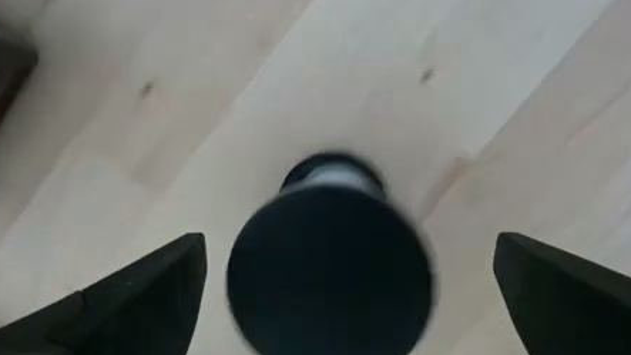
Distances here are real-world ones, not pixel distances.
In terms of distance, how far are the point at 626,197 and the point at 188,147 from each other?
0.593ft

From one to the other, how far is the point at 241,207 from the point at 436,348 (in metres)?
0.104

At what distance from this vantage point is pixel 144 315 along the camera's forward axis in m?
0.075

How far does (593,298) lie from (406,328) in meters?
0.047

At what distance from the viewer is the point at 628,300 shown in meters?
0.072

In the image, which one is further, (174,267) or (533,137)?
(533,137)

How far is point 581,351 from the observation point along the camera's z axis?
80mm

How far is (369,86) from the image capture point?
0.187 metres

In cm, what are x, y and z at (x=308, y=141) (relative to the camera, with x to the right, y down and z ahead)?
(-0.3, -1.5, 19.1)

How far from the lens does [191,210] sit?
198mm

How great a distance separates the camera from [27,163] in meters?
0.198

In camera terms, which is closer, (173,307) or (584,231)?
(173,307)

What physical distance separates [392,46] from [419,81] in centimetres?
1.8

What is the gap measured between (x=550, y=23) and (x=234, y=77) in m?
0.127

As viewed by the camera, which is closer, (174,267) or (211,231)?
(174,267)

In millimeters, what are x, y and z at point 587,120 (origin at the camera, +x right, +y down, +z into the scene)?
(108, -23, 185)

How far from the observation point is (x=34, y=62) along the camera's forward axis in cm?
18.9

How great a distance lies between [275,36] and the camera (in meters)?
0.185

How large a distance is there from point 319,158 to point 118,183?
0.088 m

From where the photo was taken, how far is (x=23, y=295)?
0.208 m

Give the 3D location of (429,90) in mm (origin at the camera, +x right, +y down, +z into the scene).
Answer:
(46, -35, 186)
